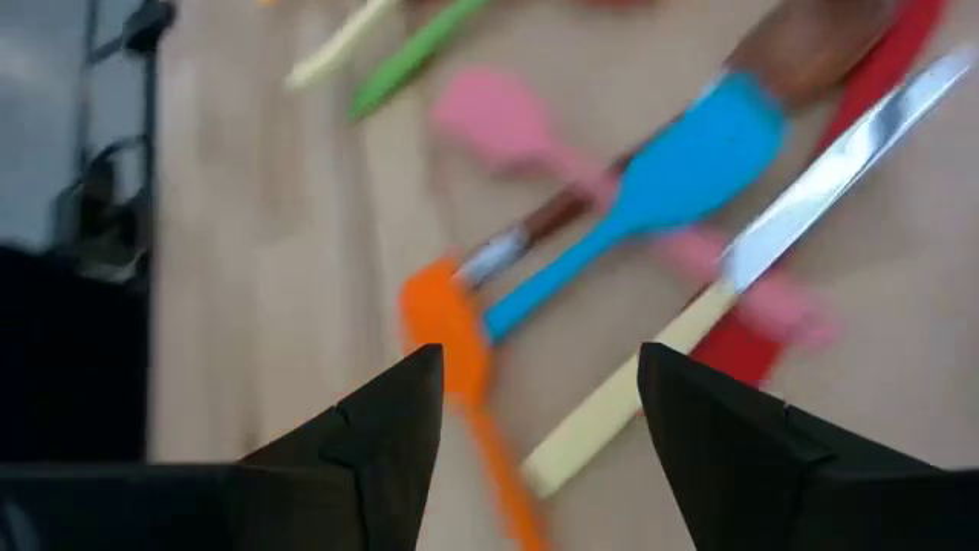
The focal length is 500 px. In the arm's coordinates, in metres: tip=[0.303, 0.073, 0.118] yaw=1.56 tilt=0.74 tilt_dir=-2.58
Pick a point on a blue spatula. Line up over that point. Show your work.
Blue spatula: pixel (672, 175)
Going straight down, the gripper lands at: (638, 382)
Offset right in the picture ≈ 0.023 m
Offset up in the picture ≈ 0.081 m
Picture right, in the arm's axes = (cos(yaw), sin(yaw)) = (cos(1.56), sin(1.56)) = (0.011, 1.000)
Picture up, in the arm's axes = (-sin(yaw), cos(yaw)) = (-1.000, 0.011)
Move = offset right × picture right + offset up × picture up = 0.023 × (0.011, 1.000) + 0.081 × (-1.000, 0.011) = (-0.081, 0.024) m
New position = tip + move = (0.303, 0.073) + (-0.081, 0.024) = (0.222, 0.097) m
Distance to move = √((-0.081)² + 0.024²) = 0.084 m
Lined up before moving (within 0.02 m)? 0.084 ≥ 0.02, so no
